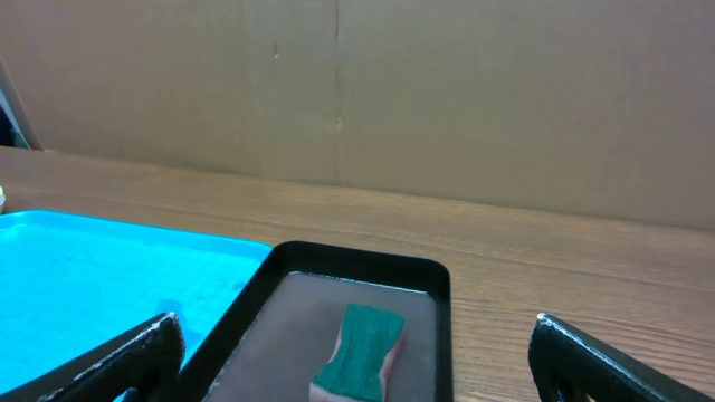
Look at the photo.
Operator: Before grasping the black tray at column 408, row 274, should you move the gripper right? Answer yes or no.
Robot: Yes
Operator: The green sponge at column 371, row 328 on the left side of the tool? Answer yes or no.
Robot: No
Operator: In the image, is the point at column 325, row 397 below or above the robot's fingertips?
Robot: Below
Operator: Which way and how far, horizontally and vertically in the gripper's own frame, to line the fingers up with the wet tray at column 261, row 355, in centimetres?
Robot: Left 8.0 cm; down 18.0 cm
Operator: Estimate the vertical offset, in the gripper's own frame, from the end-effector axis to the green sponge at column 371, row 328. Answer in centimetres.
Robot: Down 15.5 cm
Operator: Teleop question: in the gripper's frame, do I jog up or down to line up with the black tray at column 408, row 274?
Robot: Down
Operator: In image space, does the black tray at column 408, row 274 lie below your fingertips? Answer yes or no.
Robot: No
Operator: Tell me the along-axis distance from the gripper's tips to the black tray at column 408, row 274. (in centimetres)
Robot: About 24.7 cm
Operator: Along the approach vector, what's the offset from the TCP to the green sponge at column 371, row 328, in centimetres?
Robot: About 16.1 cm
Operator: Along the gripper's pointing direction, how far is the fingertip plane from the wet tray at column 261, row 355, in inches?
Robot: About 6.1 in
